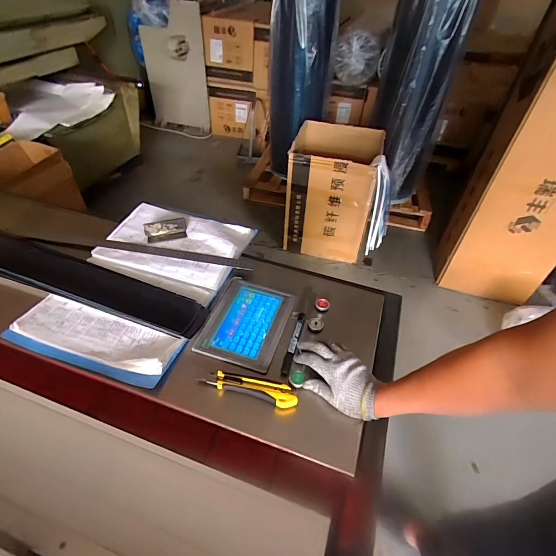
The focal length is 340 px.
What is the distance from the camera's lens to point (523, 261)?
5.332 feet

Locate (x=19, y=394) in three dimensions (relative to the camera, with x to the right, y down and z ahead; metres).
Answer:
(-0.405, 0.183, 0.537)

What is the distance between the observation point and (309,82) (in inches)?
87.68

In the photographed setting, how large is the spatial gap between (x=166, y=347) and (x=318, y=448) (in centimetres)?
30.3

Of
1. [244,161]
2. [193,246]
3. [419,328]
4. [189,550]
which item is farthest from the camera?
[244,161]

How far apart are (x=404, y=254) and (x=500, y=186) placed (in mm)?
560

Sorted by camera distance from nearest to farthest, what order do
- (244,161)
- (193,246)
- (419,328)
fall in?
(193,246) → (419,328) → (244,161)

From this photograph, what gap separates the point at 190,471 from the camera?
1.566 feet

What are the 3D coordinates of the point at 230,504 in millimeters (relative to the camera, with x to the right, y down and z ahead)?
(-63, 301, 456)

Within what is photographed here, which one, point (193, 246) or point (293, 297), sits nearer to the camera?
point (293, 297)

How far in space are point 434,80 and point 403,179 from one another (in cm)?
54.1

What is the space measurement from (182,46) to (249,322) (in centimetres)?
250.3

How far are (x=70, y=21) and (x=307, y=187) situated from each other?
5.946 feet

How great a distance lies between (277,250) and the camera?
77.71 inches

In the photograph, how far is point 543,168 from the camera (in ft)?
4.688

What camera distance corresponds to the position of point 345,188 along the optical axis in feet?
5.616

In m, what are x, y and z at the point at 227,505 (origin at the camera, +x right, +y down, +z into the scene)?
(-0.068, 0.303, 0.455)

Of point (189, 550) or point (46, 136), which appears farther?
point (46, 136)

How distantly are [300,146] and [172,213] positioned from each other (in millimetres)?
1189

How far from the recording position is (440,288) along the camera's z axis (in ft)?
6.037

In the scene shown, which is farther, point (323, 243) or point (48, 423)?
point (323, 243)

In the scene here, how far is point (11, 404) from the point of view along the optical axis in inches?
20.69

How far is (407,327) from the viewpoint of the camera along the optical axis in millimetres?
1780
